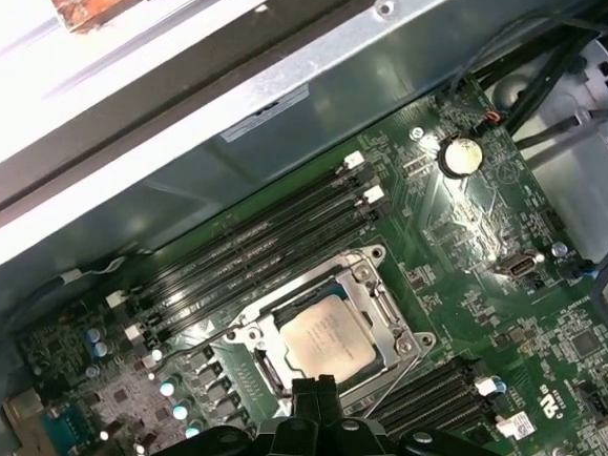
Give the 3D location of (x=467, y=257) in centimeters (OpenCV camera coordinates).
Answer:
(9.0, 1.7, 23.2)

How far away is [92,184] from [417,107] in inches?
7.56

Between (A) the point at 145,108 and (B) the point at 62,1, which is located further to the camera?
(B) the point at 62,1

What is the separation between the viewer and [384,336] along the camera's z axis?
0.739 feet

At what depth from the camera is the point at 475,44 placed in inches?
7.63

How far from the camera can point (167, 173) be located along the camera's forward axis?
0.132m

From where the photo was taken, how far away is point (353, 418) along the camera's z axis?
0.384 ft

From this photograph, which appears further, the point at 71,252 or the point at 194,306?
the point at 194,306

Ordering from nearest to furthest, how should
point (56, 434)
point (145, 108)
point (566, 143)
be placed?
point (145, 108)
point (56, 434)
point (566, 143)

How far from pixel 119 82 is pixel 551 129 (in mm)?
266

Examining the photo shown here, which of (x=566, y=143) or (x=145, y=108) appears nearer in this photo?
(x=145, y=108)

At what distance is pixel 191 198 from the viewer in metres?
0.179

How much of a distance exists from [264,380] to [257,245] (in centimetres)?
7.4

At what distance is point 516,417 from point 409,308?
0.276ft

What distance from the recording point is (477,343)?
0.232m

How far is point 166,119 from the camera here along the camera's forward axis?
0.085 metres

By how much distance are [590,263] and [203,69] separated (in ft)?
0.732

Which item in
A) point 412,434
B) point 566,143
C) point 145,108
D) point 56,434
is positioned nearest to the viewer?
point 145,108

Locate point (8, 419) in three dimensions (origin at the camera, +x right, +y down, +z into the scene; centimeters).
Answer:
(-15.2, 9.8, 20.6)

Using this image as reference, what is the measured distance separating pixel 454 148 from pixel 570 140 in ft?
0.255

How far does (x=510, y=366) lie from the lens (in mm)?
231

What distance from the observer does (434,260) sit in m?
0.233

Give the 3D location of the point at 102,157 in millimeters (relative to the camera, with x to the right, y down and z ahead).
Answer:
(-42, -15, 86)
